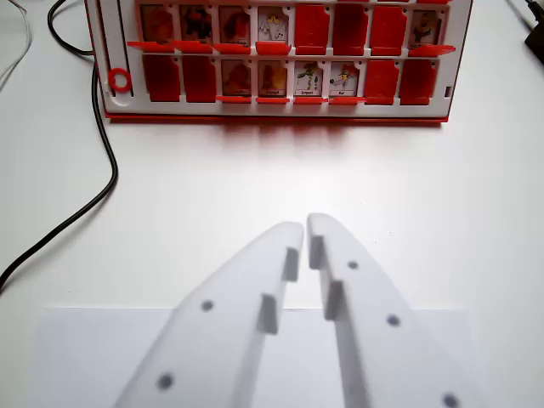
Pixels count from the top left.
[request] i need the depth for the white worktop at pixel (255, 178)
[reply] 24.9 cm
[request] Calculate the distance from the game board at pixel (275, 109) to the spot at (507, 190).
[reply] 21.0 cm
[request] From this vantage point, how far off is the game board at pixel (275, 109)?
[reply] 26.3 cm
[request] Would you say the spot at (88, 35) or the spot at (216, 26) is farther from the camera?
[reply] the spot at (88, 35)
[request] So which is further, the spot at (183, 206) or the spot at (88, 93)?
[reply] the spot at (88, 93)
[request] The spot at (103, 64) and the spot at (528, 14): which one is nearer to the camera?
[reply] the spot at (103, 64)
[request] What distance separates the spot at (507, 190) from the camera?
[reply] 25.0 cm
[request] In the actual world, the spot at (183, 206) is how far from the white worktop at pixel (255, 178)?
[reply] 6.3 cm
